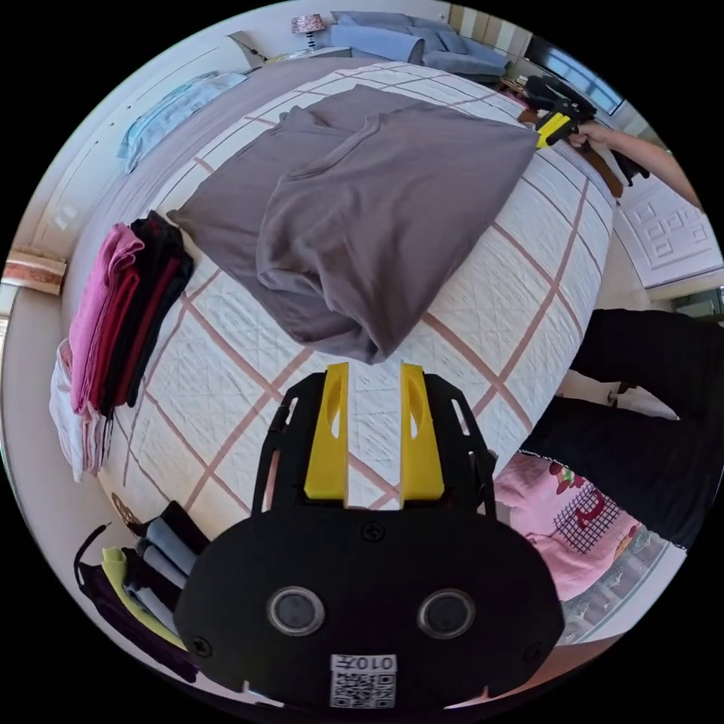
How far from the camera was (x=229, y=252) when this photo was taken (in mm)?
276

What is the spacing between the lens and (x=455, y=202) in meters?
0.26

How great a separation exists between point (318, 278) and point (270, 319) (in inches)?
3.50

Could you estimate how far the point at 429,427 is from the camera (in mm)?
82

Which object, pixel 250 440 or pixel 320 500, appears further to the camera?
pixel 250 440

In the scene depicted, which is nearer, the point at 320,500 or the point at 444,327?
the point at 320,500

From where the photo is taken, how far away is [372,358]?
26.5 centimetres

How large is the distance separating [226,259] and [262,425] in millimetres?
275

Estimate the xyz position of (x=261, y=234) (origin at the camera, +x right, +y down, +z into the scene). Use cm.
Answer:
(-16.4, -21.5, 27.4)

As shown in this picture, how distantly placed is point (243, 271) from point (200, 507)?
449mm

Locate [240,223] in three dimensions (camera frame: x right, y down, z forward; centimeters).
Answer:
(-21.4, -25.1, 27.5)

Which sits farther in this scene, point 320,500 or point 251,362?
point 251,362

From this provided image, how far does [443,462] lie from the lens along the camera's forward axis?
0.07 m

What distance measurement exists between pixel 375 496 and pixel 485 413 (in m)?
0.19

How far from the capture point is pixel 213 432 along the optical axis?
28.5 centimetres

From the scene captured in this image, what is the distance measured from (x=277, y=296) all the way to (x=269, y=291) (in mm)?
17

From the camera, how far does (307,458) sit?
0.237 ft

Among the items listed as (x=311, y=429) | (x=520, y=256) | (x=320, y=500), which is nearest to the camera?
(x=320, y=500)

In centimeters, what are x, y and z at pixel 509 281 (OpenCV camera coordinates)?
(21.8, -13.2, 25.8)

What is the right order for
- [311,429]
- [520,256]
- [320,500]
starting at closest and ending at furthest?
[320,500]
[311,429]
[520,256]

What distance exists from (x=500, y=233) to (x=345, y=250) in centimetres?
25.2

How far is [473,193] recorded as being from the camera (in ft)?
0.85

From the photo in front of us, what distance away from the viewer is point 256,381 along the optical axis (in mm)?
280
